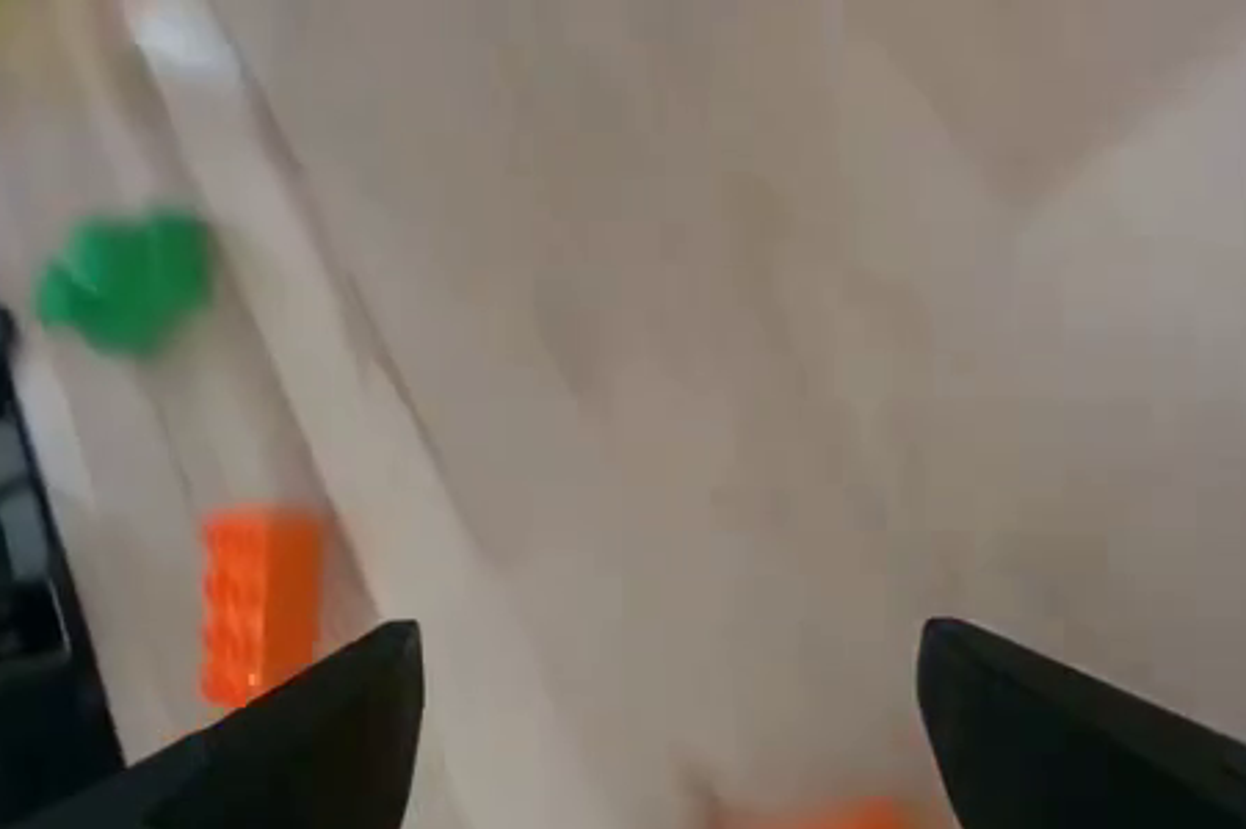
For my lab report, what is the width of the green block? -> roughly 64 mm
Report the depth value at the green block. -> Maybe 299 mm.
